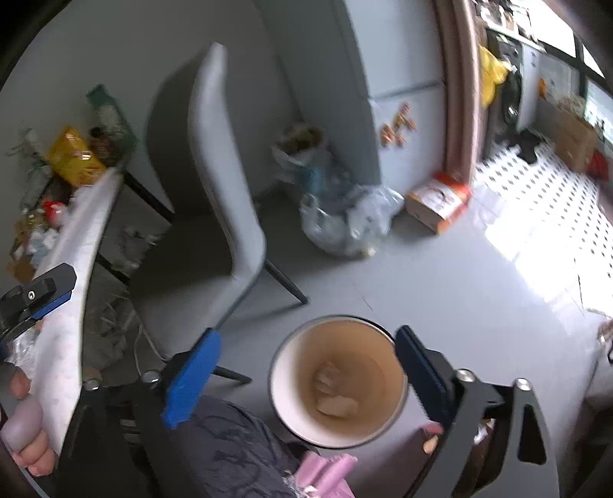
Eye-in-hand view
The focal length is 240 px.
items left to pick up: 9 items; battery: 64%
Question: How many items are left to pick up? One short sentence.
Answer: There are 9 items left to pick up.

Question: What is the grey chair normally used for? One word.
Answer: Sitting

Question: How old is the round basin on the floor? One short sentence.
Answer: I can't tell the basin's age from the photo.

Question: How far from the chair seen at (230,180) is the box seen at (436,203) (inches)?
Answer: 32.5 inches

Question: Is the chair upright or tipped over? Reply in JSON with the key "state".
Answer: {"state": "upright"}

